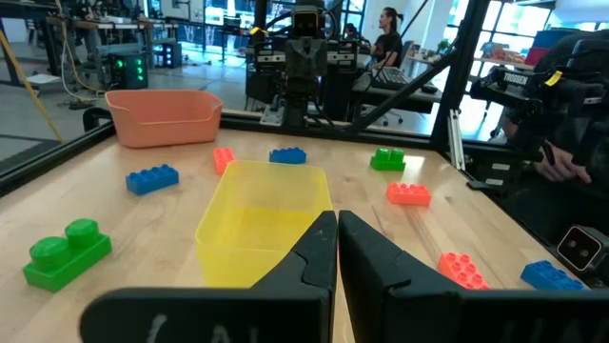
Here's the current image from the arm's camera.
The approach-axis offset between the TCP and the yellow bin at [271, 196] is 295 mm.
In the left-right direction, the yellow bin at [271, 196] is displaced from the claw by 60 mm to the left.
The horizontal offset in the image from the tool tip to the studded orange block at [458, 268] is 152 mm to the right.
From the current fingertip position, the green block at [62, 256] is reached by moving 228 mm to the left, 106 mm down and 132 mm forward.
Measured left/right from the fingertips, the blue block at [153, 179] sits 227 mm to the left.
